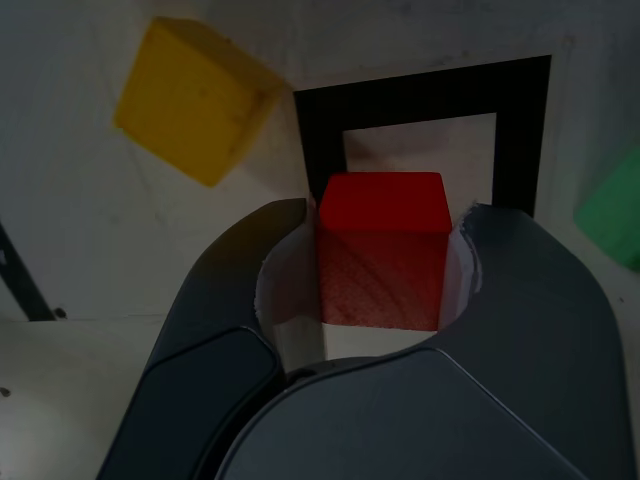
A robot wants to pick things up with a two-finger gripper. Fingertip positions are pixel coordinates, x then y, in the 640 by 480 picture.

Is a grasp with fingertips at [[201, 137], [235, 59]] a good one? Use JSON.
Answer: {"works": false, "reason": "too_narrow"}

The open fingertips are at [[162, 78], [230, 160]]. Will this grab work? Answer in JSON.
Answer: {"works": false, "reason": "too_narrow"}

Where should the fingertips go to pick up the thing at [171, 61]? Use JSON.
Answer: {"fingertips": [[185, 180], [274, 11]]}

